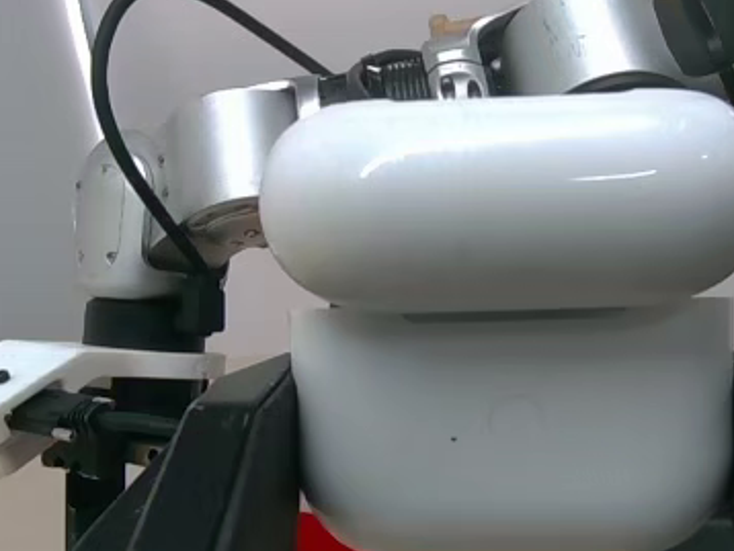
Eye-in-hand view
The distance between the lens and point 655,531 is 3.3 in.
Seen from the camera, of point 499,25 and point 511,382 the further one is point 499,25.
For point 183,263 versus point 501,289, the deeper object is point 183,263.
